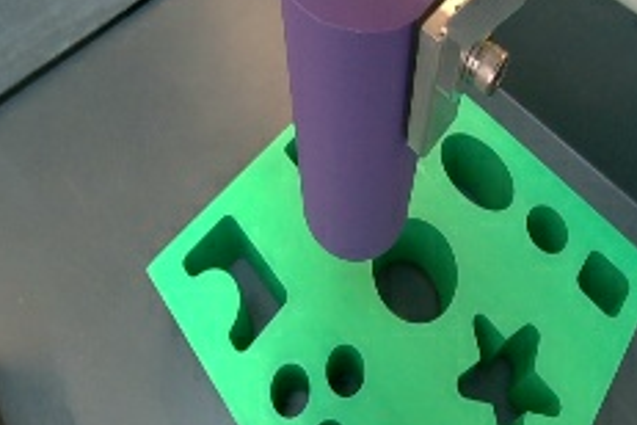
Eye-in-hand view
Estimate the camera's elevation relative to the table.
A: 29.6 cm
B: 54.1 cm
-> A
